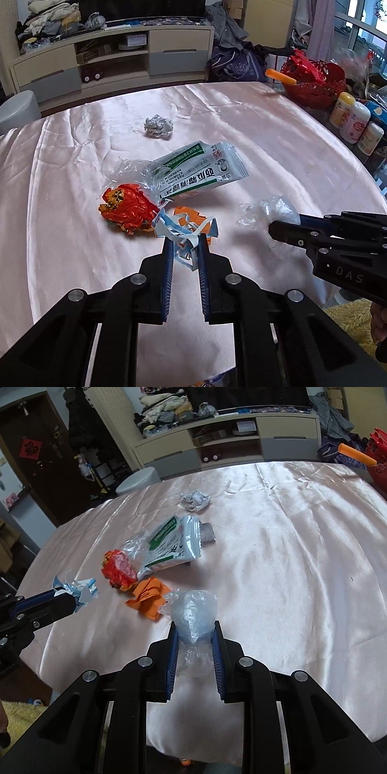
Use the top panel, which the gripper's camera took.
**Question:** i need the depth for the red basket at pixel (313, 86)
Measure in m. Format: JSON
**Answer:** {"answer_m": 0.398}

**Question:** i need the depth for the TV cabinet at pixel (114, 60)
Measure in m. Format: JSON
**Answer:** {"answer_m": 1.205}

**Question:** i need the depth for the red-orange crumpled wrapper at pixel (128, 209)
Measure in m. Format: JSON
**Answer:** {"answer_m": 0.193}

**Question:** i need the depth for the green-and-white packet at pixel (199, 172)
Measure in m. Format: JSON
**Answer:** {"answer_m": 0.223}

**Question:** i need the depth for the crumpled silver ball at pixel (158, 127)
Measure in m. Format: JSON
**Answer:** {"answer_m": 0.315}

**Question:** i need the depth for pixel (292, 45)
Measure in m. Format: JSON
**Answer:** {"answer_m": 1.328}

